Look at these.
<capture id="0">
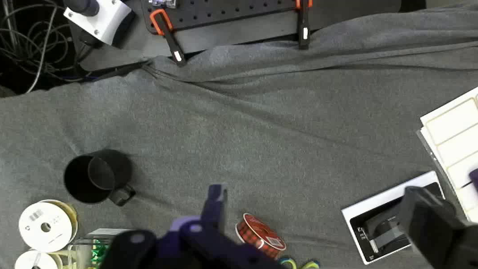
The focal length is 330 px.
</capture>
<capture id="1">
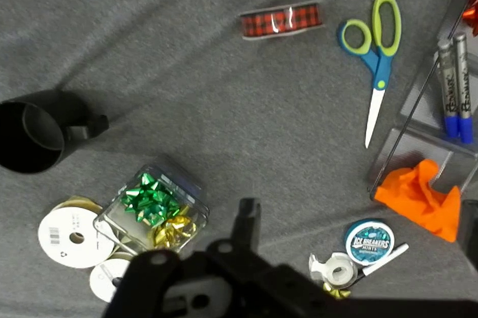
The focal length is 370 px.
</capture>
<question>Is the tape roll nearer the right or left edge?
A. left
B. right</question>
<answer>A.</answer>
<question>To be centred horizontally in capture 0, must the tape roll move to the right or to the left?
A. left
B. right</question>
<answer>B.</answer>
